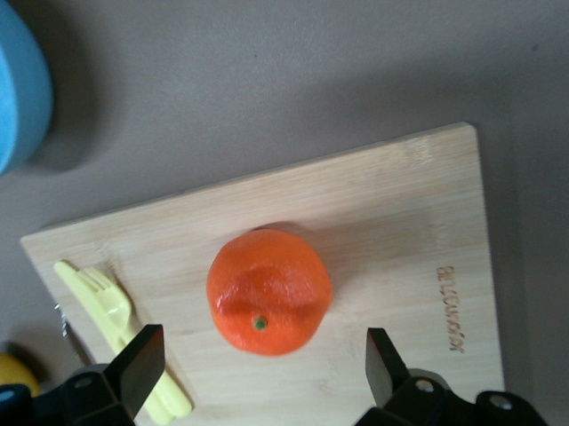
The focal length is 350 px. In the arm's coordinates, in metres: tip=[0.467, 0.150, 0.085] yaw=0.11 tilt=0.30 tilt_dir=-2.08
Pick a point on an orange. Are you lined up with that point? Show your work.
Orange: at (269, 287)
Going straight down, the gripper lands at: (275, 317)
Gap right in the picture ≈ -0.004 m
Gap up in the picture ≈ 0.017 m
Picture right, in the arm's axes = (cos(yaw), sin(yaw)) = (cos(0.11), sin(0.11)) = (0.994, 0.110)
Picture up, in the arm's axes = (-sin(yaw), cos(yaw)) = (-0.110, 0.994)
Move = gap right * picture right + gap up * picture up = -0.004 * (0.994, 0.110) + 0.017 * (-0.110, 0.994) = (-0.006, 0.016) m
Target = tip + move = (0.467, 0.150) + (-0.006, 0.016) = (0.461, 0.166) m
Distance to move = sqrt((-0.006)^2 + 0.016^2) = 0.017 m
Lined up (within 0.02 m)? 0.017 < 0.02, so yes
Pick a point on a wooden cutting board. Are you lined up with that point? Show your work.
Wooden cutting board: at (392, 216)
Going straight down, the gripper lands at: (275, 317)
Gap right in the picture ≈ 0.063 m
Gap up in the picture ≈ 0.041 m
Picture right, in the arm's axes = (cos(yaw), sin(yaw)) = (cos(0.11), sin(0.11)) = (0.994, 0.110)
Picture up, in the arm's axes = (-sin(yaw), cos(yaw)) = (-0.110, 0.994)
Move = gap right * picture right + gap up * picture up = 0.063 * (0.994, 0.110) + 0.041 * (-0.110, 0.994) = (0.058, 0.048) m
Target = tip + move = (0.467, 0.150) + (0.058, 0.048) = (0.525, 0.198) m
Distance to move = sqrt(0.058^2 + 0.048^2) = 0.075 m
Lined up (within 0.02 m)? 0.075 >= 0.02, so no
